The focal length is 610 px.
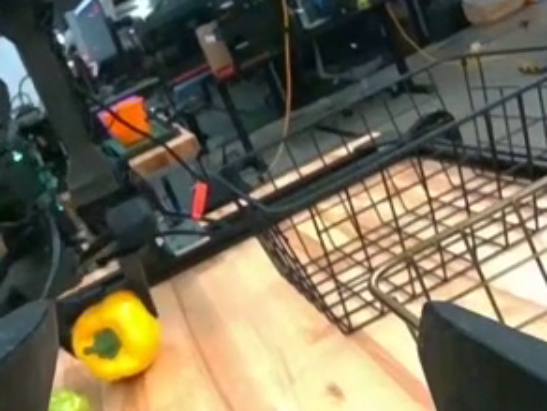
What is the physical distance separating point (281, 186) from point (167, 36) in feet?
11.013

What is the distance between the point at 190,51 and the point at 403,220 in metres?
3.598

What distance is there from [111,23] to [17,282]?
370.1cm

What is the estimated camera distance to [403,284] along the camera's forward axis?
1.703ft

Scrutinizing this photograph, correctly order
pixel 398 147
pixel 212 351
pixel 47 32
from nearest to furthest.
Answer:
pixel 212 351 < pixel 47 32 < pixel 398 147

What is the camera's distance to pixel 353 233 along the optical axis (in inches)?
25.98

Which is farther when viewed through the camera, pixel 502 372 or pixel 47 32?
pixel 47 32

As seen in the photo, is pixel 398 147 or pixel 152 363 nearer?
pixel 152 363

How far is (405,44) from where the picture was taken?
437.0 centimetres

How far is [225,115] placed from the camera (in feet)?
13.220

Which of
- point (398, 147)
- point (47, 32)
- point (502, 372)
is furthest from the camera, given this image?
point (398, 147)

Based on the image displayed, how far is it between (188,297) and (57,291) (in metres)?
0.231

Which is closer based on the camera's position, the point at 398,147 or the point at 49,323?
the point at 49,323

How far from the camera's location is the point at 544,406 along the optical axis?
3.17 inches

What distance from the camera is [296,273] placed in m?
0.589

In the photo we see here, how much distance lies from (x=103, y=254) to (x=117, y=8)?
370.7cm

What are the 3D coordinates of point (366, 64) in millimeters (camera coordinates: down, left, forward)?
(-926, -594, 4226)

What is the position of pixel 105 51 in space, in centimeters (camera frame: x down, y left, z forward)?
(-97.8, 107.3, 386.4)

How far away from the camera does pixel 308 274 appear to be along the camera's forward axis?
1.939 ft

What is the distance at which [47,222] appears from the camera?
1.551ft

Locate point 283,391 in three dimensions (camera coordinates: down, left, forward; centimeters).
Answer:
(13.4, -0.6, 44.3)

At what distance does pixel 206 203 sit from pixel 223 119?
3.204m

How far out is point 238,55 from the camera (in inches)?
156.10
